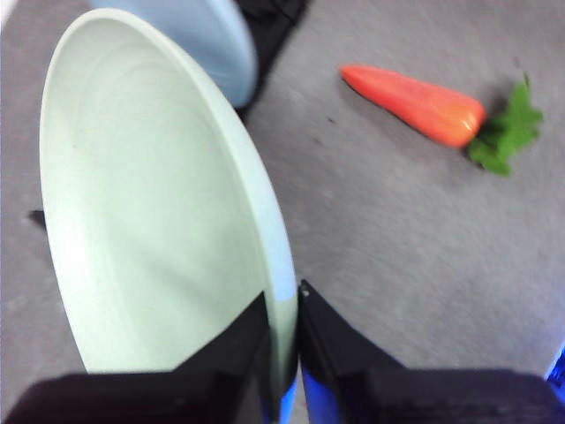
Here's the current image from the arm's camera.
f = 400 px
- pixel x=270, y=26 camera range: 40.8 centimetres
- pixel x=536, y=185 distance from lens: 32.6 centimetres
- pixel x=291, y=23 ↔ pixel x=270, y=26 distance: 2.2 centimetres
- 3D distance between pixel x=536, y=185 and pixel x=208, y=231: 28.5 centimetres
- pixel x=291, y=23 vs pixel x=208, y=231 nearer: pixel x=208, y=231
